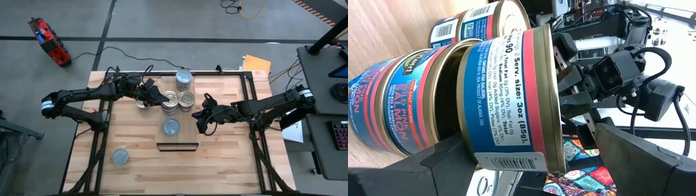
### How far is the blue-and-red salmon tin seen at (512, 98) from my fingertips (cm)? No need to be exact.
about 4 centimeters

